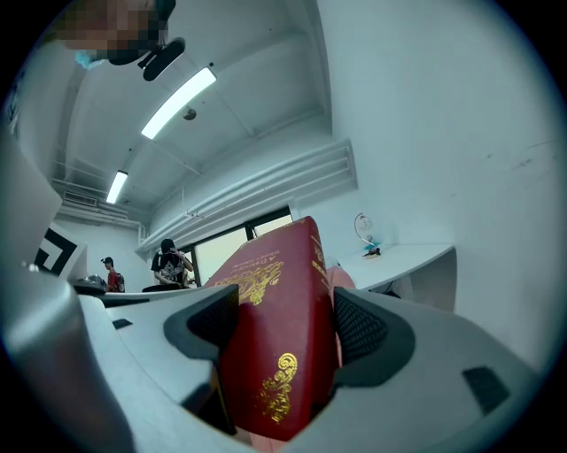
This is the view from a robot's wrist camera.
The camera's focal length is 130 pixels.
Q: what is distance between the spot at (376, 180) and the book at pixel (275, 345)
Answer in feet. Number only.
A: 4.9
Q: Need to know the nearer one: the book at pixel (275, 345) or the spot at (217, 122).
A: book at pixel (275, 345)
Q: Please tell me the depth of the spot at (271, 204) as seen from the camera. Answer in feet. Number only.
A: 6.9
